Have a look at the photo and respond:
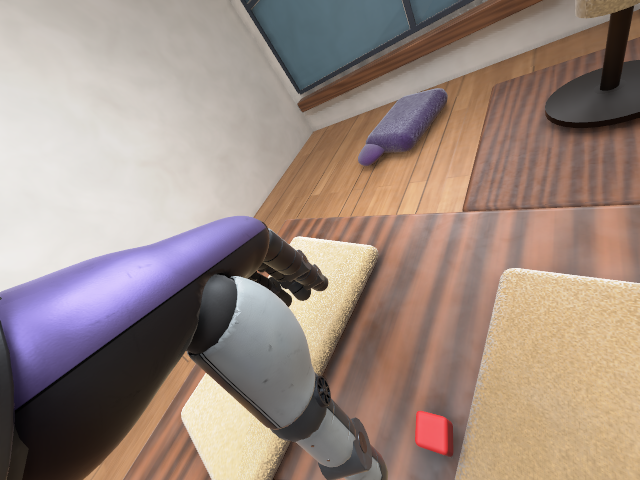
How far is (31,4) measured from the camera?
1705mm

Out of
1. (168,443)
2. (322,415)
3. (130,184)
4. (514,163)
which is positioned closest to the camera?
(322,415)

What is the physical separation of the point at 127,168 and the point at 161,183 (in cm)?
26.6

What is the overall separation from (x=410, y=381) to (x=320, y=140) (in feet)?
11.042

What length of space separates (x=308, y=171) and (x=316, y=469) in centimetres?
283.9

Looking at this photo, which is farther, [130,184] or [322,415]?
[130,184]

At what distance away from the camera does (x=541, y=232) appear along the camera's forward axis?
366 millimetres

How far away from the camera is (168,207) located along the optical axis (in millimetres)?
2346

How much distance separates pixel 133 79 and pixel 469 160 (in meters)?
2.756

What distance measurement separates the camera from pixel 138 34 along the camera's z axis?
2.141 meters

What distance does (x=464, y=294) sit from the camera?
372mm

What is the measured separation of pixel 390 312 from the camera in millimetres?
419

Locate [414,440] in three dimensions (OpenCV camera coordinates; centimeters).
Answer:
(11.4, 24.3, 30.2)

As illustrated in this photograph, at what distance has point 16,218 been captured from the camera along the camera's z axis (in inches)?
66.33

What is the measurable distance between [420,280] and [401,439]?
22.4 cm

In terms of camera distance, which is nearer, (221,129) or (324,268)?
(324,268)

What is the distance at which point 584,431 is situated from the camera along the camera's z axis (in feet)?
0.712

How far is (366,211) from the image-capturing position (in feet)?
6.283

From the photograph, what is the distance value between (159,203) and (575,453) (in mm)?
2731

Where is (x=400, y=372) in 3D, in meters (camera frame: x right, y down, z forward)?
(0.115, 0.189, 0.355)

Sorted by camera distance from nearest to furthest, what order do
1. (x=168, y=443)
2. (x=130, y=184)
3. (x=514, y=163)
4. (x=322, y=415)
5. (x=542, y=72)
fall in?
(x=322, y=415)
(x=168, y=443)
(x=514, y=163)
(x=542, y=72)
(x=130, y=184)

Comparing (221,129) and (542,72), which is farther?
(221,129)

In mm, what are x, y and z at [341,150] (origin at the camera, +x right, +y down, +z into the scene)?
(242, -1006, 2803)
